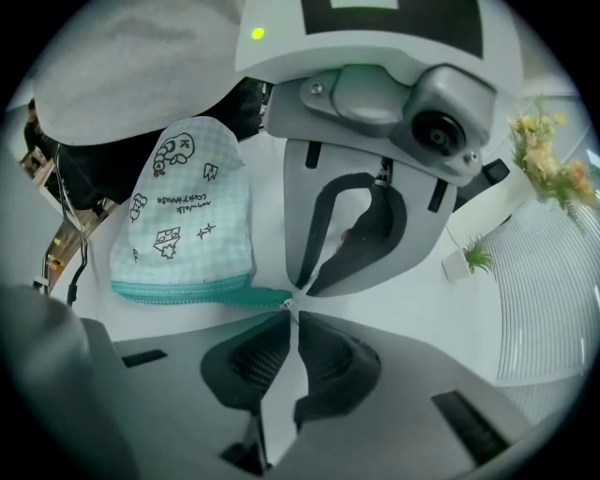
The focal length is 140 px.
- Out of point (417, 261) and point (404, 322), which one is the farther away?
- That's point (404, 322).
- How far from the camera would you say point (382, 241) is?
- I'd say 8.9 cm.
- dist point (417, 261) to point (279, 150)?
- The distance is about 26.1 cm.
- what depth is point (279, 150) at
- The depth is 23.1 cm.
